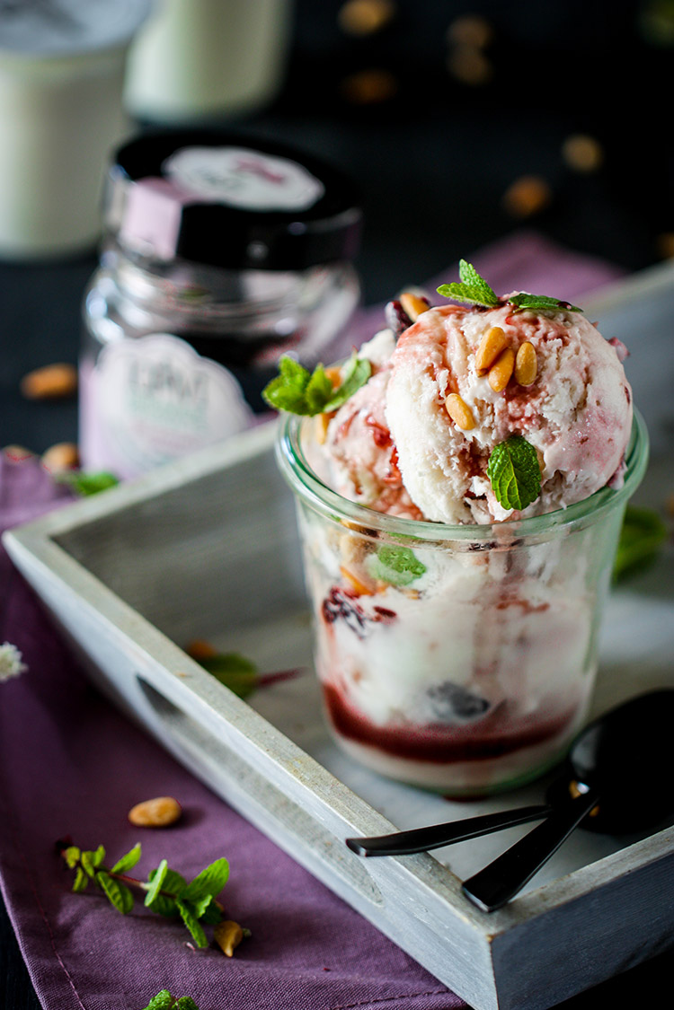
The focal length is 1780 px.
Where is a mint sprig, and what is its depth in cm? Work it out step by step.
Position in the image: (155, 888)
Edge pixels: (66, 862), (224, 910)
Apparent span = √((224 − 66)² + (910 − 862)²) = 165 px
Real span ≈ 4.1 cm
Distance from the camera = focal length × real span ÷ apparent span = 1780 × 4.1 ÷ 165 = 44.2 cm
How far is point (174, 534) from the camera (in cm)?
51.7
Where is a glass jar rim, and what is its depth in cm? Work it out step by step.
Position in the image: (448, 531)
Edge pixels: (288, 483), (627, 498)
Apparent span = √((627 − 288)² + (498 − 483)²) = 339 px
Real span ≈ 8.2 cm
Distance from the camera = focal length × real span ÷ apparent span = 1780 × 8.2 ÷ 339 = 43.1 cm
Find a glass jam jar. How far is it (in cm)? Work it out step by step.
Position in the image: (208, 292)
Edge pixels: (107, 468), (286, 146)
Apparent span = √((286 − 107)² + (468 − 146)²) = 368 px
Real span ≈ 11.5 cm
Distance from the camera = focal length × real span ÷ apparent span = 1780 × 11.5 ÷ 368 = 55.6 cm
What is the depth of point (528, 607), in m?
0.439
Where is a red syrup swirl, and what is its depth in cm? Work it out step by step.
Position in the image: (446, 736)
Edge pixels: (334, 728), (561, 733)
Apparent span = √((561 − 334)² + (733 − 728)²) = 227 px
Real span ≈ 5.9 cm
Distance from the camera = focal length × real span ÷ apparent span = 1780 × 5.9 ÷ 227 = 46.3 cm
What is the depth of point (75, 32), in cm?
68.9
